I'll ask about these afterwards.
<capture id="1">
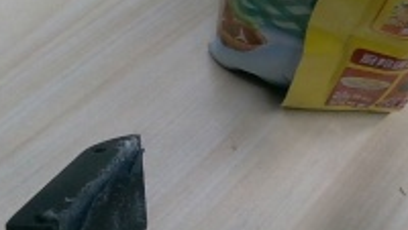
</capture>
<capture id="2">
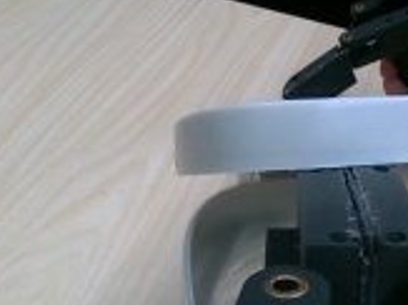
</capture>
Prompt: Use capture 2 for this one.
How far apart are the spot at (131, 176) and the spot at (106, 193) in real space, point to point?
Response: ~18 millimeters

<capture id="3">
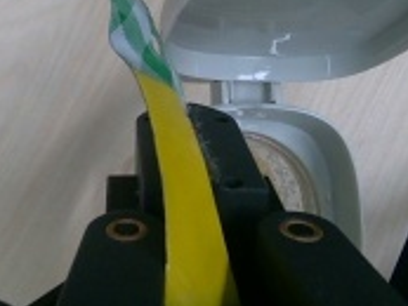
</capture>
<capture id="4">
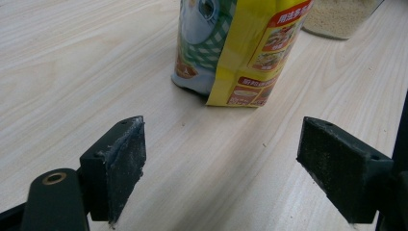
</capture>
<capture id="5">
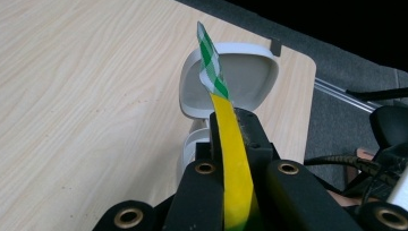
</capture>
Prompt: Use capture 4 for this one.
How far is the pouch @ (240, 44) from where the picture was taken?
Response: Approximately 98 millimeters.

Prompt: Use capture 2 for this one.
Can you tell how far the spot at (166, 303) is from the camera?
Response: About 252 millimeters.

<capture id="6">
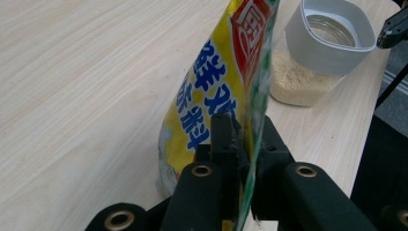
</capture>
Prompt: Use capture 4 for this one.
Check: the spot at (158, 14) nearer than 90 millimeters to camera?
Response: no

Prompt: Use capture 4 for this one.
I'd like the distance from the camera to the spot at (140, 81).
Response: Roughly 168 millimeters from the viewpoint.

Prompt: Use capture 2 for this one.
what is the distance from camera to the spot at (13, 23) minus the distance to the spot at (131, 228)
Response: Roughly 152 millimeters farther from the camera.

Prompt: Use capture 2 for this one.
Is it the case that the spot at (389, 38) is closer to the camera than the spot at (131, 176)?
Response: yes

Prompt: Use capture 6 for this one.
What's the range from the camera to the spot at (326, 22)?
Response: The camera is 268 millimeters from the spot at (326, 22).

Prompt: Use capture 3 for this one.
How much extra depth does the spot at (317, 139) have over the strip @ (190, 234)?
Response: by 121 millimeters

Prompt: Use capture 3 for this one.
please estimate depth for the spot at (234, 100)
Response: Depth: 184 millimeters.

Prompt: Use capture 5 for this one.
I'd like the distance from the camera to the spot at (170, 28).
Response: 438 millimeters or so.

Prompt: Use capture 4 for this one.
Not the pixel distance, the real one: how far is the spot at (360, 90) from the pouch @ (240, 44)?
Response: Estimated: 167 millimeters.

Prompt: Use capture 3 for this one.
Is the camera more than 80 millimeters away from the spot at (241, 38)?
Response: yes

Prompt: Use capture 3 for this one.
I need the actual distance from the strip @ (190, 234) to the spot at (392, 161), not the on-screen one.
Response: They're about 258 millimeters apart.

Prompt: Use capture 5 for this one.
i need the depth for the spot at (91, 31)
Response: Its depth is about 399 millimeters.

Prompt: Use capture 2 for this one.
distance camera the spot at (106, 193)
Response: That's 305 millimeters.

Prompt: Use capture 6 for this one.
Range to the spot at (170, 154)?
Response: Somewhere near 182 millimeters.

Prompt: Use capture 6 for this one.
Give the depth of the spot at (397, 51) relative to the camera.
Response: 1432 millimeters, roughly.

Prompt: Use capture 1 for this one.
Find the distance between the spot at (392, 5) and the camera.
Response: Somewhere near 101 millimeters.

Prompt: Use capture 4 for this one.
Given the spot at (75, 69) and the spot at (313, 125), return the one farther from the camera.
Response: The spot at (75, 69) is the farther one.

